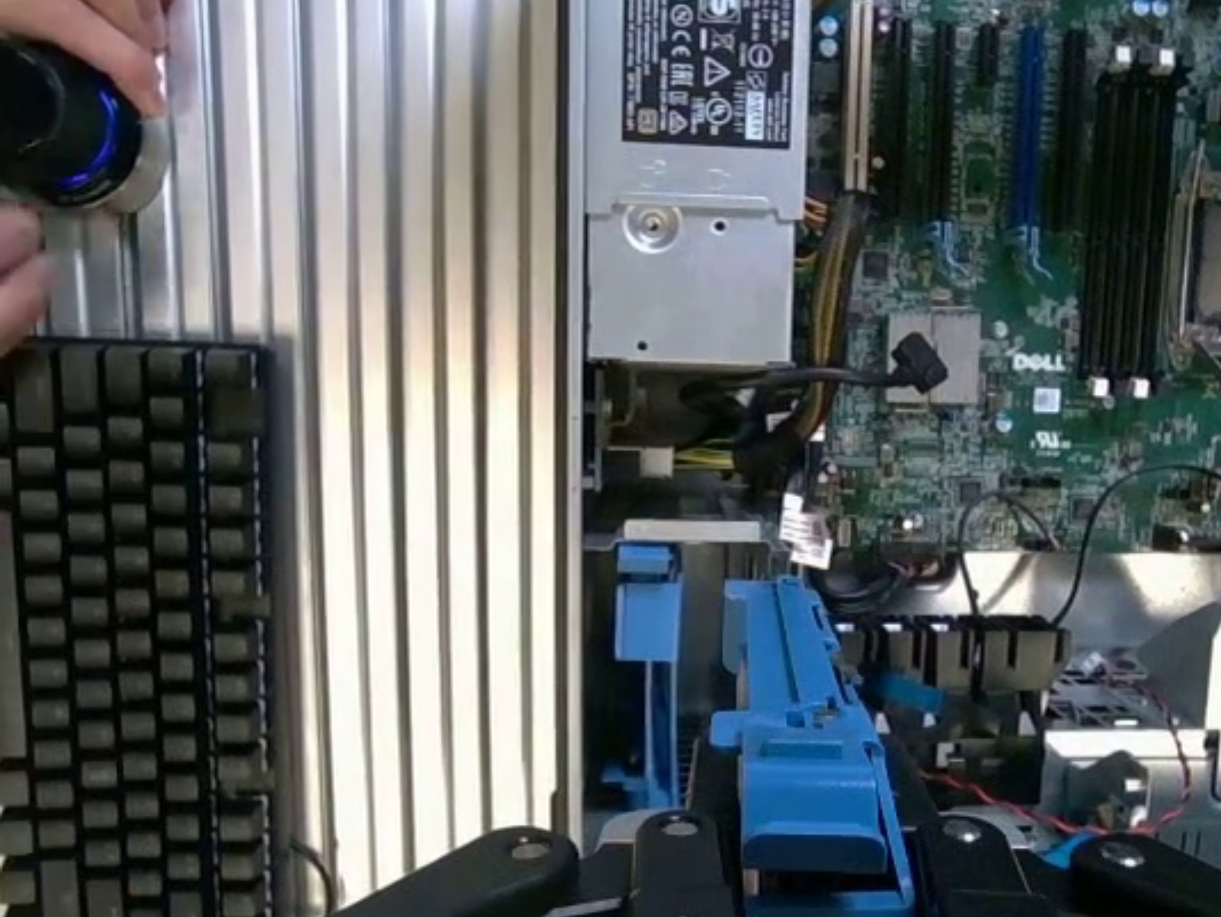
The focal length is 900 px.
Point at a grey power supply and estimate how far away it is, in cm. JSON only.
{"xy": [698, 37], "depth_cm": 26.5}
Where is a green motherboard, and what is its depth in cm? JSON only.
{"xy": [1135, 149], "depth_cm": 42.6}
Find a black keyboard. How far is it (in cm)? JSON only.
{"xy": [133, 586], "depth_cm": 40.9}
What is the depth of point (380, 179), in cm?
42.6
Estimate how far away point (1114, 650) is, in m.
0.471
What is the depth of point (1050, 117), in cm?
42.2
